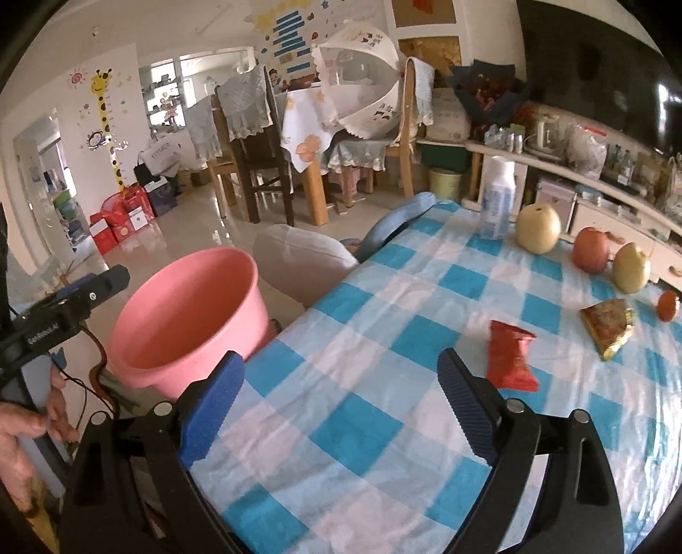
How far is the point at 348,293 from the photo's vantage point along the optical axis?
315 millimetres

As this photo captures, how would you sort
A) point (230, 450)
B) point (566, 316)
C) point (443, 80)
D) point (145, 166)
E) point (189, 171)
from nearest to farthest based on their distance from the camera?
point (230, 450), point (566, 316), point (443, 80), point (145, 166), point (189, 171)

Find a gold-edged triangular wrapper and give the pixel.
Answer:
(607, 326)

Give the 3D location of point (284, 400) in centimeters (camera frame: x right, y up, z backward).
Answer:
(-5.2, -10.5, -21.2)

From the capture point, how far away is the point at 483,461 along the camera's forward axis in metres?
0.145

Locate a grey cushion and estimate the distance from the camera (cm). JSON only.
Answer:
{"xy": [298, 255], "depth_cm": 41.5}

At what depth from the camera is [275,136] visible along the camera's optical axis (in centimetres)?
112.4

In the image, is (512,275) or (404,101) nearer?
(512,275)

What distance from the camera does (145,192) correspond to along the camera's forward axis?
2133 mm

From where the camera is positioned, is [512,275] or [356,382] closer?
[356,382]

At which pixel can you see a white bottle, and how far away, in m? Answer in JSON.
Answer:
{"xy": [496, 200], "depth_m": 0.336}

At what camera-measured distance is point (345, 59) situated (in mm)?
1156

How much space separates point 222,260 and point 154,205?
283.4 cm

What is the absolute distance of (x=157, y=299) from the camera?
12.37 inches

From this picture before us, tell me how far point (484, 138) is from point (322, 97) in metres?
0.835

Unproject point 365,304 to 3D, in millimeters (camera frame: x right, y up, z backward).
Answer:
(26, -25, -299)

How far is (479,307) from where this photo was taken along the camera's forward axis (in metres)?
0.272

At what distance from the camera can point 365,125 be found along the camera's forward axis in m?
1.144

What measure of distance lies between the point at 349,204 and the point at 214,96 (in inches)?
43.72

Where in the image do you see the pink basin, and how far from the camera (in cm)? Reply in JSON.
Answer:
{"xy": [187, 315], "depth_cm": 36.2}

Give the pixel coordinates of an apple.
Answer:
[592, 249]

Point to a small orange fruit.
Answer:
[668, 305]

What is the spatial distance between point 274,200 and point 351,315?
6.053 feet
